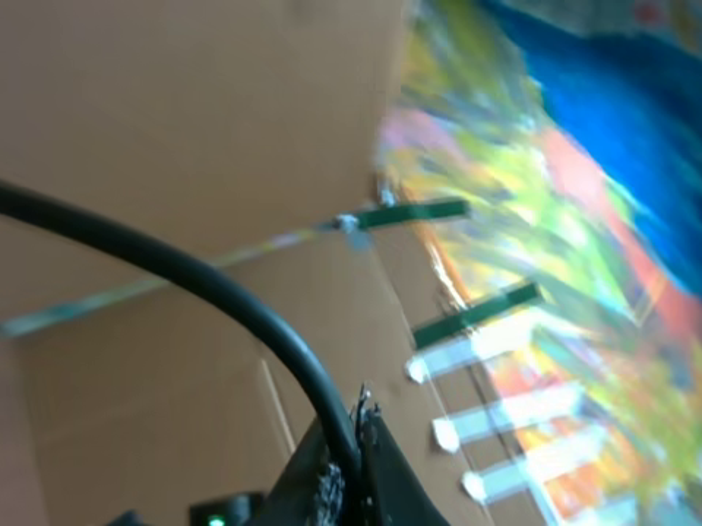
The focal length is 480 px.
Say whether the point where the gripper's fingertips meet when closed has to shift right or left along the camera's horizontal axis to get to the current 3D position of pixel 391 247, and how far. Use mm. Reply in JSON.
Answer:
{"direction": "right", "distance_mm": 90}

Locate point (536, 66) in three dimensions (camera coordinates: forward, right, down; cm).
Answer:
(125.7, 49.3, -52.5)

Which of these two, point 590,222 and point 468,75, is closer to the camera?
point 590,222

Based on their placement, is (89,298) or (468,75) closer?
(89,298)

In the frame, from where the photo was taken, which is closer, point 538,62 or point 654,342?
point 654,342

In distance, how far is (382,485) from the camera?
0.062 metres

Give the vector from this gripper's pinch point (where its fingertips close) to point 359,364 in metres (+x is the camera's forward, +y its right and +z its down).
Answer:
(0.876, 0.017, 0.173)

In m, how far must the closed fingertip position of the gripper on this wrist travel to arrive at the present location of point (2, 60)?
0.486

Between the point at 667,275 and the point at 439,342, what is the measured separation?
0.578m

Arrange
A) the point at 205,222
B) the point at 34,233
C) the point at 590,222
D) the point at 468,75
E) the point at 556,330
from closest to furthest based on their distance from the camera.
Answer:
1. the point at 34,233
2. the point at 205,222
3. the point at 556,330
4. the point at 590,222
5. the point at 468,75

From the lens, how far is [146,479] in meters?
0.869

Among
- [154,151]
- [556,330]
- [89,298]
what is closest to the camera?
[154,151]

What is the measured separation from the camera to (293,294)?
1006mm

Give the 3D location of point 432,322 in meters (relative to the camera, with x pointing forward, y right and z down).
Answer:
(1.013, 0.173, 0.126)

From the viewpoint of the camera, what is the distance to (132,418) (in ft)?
2.957

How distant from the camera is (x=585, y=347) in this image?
3.362 ft

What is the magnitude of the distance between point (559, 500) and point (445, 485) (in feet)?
0.755

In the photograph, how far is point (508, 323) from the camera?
3.368ft

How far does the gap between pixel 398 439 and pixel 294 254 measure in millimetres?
435

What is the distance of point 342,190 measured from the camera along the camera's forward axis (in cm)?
90.2

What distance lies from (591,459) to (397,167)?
75.2cm

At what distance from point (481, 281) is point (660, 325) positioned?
0.418 meters

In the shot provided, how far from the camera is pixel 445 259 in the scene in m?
1.062

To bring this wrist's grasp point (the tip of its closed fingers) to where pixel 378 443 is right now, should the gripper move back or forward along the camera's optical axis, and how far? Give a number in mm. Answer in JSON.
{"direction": "back", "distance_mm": 20}

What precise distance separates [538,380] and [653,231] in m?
0.481

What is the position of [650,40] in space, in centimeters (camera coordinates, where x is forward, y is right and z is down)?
(131.5, 84.0, -62.7)

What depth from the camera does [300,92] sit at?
0.600 meters
